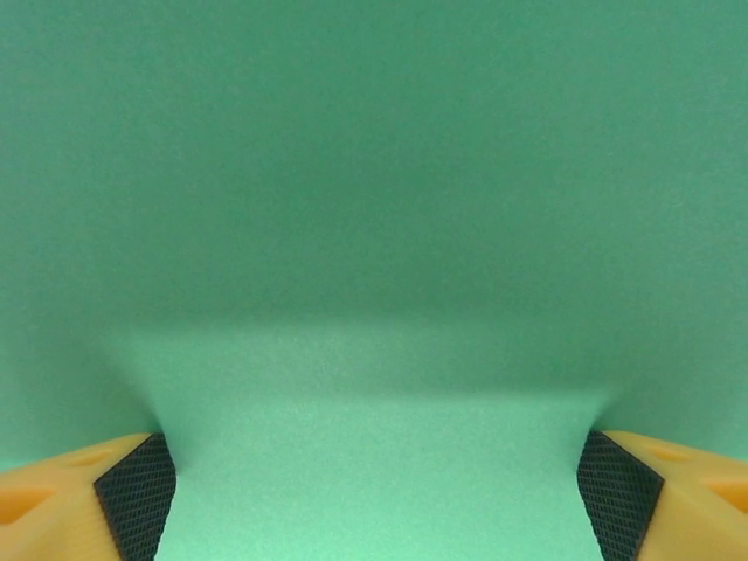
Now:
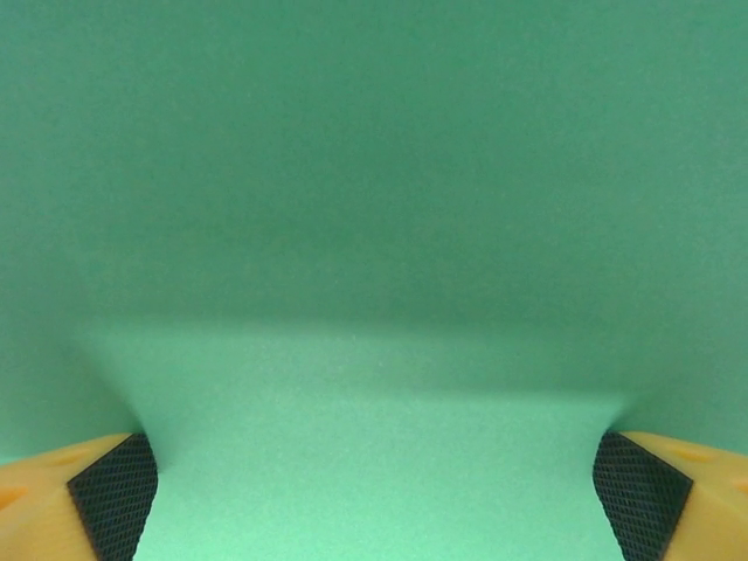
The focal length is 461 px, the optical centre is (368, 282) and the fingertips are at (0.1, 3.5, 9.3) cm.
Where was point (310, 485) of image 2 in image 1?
[316, 494]
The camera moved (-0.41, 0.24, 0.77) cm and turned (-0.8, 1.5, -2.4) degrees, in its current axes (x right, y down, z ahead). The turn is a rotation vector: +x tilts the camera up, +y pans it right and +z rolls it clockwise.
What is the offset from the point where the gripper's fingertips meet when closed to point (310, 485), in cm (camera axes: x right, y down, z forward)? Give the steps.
In image 1: (316, 494)
Lens distortion: small
Corrected for the turn = (316, 494) rotated by (0.8, -1.5, 2.4) degrees = (295, 484)
Parallax in x = 295 - 310 = -15 px
Pixels from centre = 295 - 368 = -73 px
Depth = (focal length × move right - pixels from centre × move ahead) / parallax = (461 × (-0.41) - (-73) × 0.77) / (-15) = (-189.01 - (-56.21)) / (-15) = -132.8 / (-15) = 8.9 cm
Right of the camera = (x - centre x) × depth / focal length = (310 - 368) × 8.9 / 461 = -1.1 cm
Down from the camera = (y - centre y) × depth / focal length = (485 - 282) × 8.9 / 461 = 3.9 cm
Offset = (right, down, depth) - fingertips = (-1.1, 3.9, 8.9) - (0.1, 3.5, 9.3) = (-1.2, 0.4, -0.4) cm
Would closing now pinch that exact spot? yes
